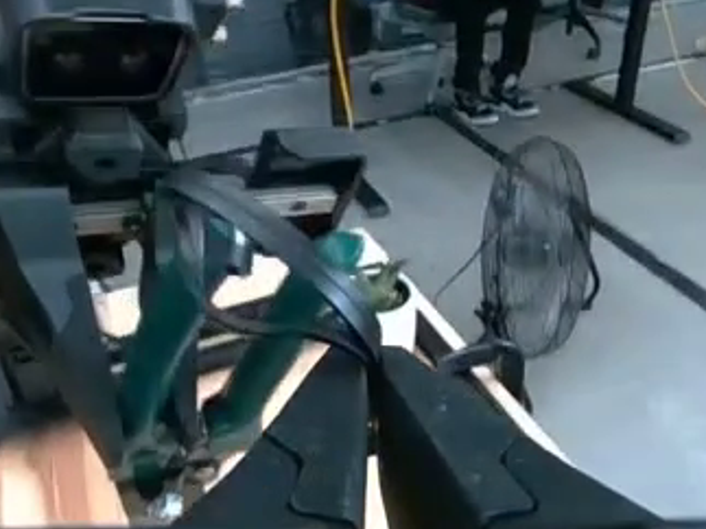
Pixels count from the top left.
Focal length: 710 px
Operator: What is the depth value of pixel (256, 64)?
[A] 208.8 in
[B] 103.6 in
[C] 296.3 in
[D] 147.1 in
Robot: D
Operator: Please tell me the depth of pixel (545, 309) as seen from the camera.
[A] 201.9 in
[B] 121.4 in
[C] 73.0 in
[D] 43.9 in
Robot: C
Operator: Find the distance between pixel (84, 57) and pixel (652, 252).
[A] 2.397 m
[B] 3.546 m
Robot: A
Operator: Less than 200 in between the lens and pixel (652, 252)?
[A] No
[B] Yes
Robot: B
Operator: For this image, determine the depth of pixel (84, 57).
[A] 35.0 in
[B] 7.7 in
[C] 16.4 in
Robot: B
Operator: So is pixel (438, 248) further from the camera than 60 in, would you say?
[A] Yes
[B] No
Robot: A
